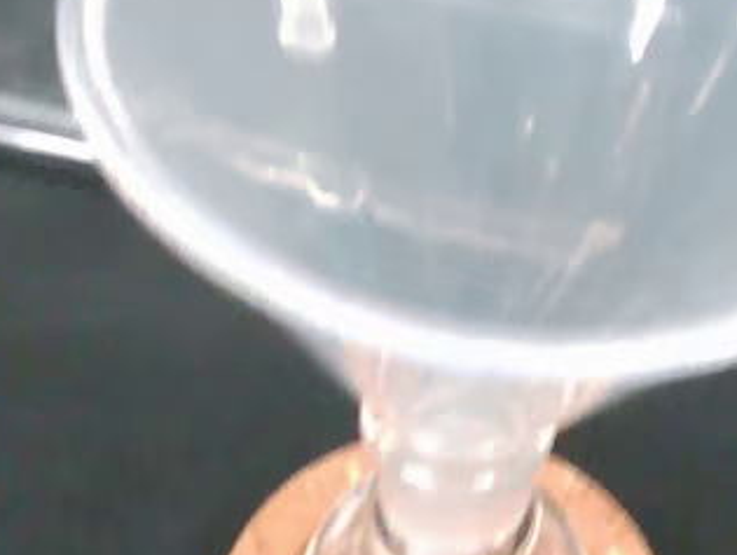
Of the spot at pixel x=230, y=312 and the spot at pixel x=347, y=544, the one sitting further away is the spot at pixel x=230, y=312.
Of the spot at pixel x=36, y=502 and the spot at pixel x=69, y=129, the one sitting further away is the spot at pixel x=69, y=129.
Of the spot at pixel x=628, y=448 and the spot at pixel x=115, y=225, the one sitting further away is the spot at pixel x=115, y=225.
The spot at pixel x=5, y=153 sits 0.36 metres from the camera.
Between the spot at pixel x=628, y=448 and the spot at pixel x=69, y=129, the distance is 0.16 metres.
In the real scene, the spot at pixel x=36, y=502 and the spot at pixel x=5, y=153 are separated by 0.11 metres, point to point.
